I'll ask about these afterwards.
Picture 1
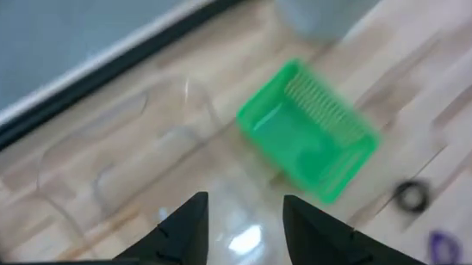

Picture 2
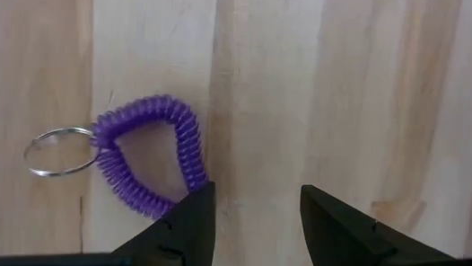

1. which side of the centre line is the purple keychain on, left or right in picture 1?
Right
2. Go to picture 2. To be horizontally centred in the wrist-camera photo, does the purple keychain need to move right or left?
Right
